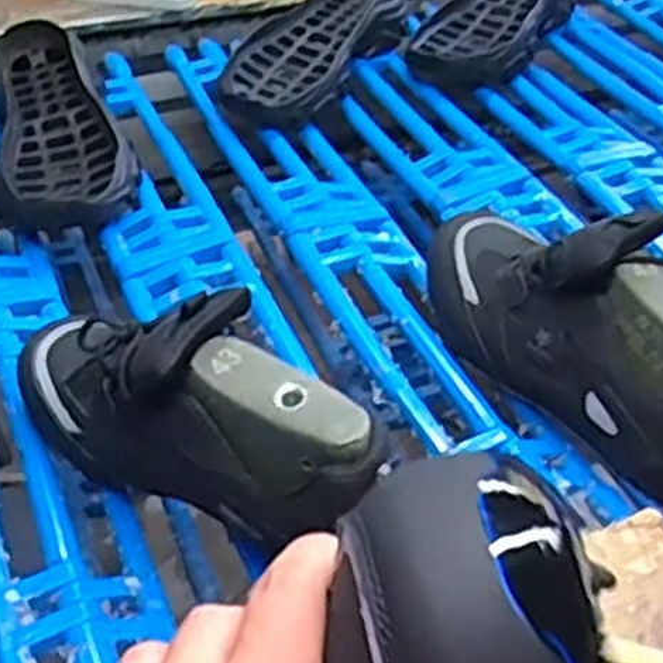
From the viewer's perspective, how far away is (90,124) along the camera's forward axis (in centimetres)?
94.4

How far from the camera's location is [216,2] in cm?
116.0

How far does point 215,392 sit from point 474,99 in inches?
24.40

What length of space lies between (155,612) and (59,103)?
1.841ft

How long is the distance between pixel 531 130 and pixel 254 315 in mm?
399

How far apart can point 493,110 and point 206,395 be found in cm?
61.0

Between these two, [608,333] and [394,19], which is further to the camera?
[394,19]

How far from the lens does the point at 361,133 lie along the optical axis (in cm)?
102.6

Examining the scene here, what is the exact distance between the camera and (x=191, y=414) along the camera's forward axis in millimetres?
545

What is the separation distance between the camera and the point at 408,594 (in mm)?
200

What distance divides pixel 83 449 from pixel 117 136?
38.2 centimetres

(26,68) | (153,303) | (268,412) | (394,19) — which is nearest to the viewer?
(268,412)

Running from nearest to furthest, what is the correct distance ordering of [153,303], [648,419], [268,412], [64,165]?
[268,412]
[648,419]
[153,303]
[64,165]

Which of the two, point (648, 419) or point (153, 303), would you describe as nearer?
point (648, 419)

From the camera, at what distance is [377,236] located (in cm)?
84.9

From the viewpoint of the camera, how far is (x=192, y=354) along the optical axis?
1.758ft

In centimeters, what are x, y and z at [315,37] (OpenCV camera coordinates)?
(-1.8, -32.0, 108.8)

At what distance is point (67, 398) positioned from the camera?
632 millimetres

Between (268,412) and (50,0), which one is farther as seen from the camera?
(50,0)

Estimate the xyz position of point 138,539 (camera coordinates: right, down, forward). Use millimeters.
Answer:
(-115, 124, 615)

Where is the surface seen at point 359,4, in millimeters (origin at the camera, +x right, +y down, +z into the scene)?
(31, -371, 1133)

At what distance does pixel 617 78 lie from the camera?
110.1cm

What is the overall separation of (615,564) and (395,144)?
0.554 m
